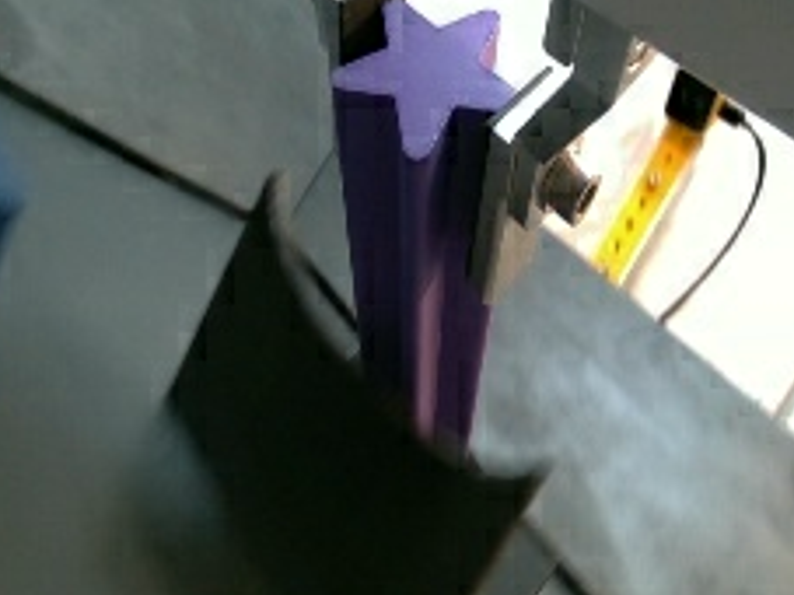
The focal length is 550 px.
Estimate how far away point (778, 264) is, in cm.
49.5
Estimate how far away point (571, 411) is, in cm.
39.6
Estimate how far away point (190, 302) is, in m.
0.276
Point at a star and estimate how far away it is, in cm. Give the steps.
Position in the image: (431, 71)
Edge pixels: (386, 19), (473, 106)
Size in pixels = √((473 − 386)² + (106 − 19)²) = 123 px
Real size ≈ 2.9 cm
Distance = focal length × real size / size in pixels = 550 × 2.9 / 123 = 13.0 cm
